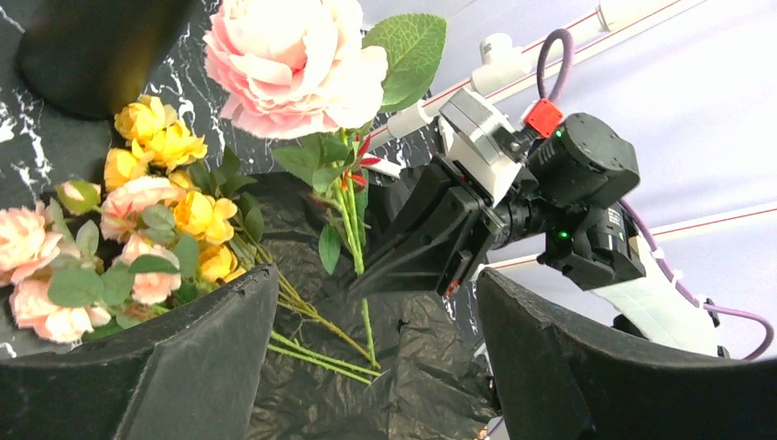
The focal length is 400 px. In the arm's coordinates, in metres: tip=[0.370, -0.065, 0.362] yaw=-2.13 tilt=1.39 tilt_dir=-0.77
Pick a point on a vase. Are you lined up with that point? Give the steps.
Vase: pixel (95, 45)
Going straight down, the gripper lands at: (90, 344)
Offset right in the picture: about -0.084 m
Offset up in the picture: about 0.217 m
Picture right, in the arm's axes = (cos(yaw), sin(yaw)) = (cos(-2.13), sin(-2.13)) = (-0.531, -0.848)
Picture up, in the arm's axes = (-sin(yaw), cos(yaw)) = (0.848, -0.531)
Move = offset right * picture right + offset up * picture up = -0.084 * (-0.531, -0.848) + 0.217 * (0.848, -0.531) = (0.229, -0.044) m
Goal = tip + move = (0.370, -0.065) + (0.229, -0.044) = (0.599, -0.109) m
Length of the move = sqrt(0.229^2 + (-0.044)^2) = 0.233 m
Lined up (within 0.02 m)? 0.233 >= 0.02, so no
